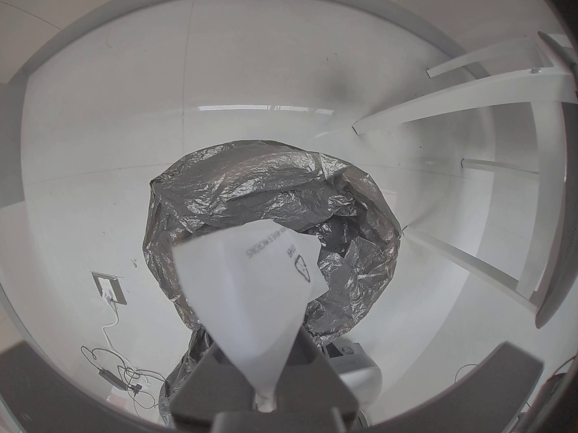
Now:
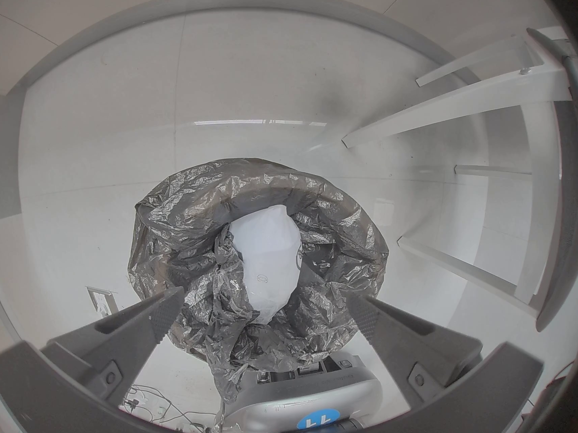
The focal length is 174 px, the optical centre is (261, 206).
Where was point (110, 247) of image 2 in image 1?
[117, 231]
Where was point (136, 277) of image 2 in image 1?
[150, 255]
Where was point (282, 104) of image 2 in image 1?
[293, 88]
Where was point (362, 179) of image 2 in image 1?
[371, 167]
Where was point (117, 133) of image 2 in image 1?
[124, 116]
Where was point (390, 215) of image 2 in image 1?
[397, 204]
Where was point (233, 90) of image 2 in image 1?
[243, 73]
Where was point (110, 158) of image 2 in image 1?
[117, 142]
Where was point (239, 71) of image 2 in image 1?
[249, 54]
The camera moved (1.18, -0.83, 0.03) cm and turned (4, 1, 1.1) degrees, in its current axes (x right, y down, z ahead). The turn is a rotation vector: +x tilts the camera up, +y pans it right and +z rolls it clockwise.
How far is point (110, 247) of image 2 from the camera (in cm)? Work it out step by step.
In image 1: (117, 231)
Lens distortion: too large to triangulate
Depth ≈ 37.6 cm
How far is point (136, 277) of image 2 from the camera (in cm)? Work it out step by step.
In image 1: (150, 255)
Lens distortion: too large to triangulate
Depth ≈ 13.5 cm
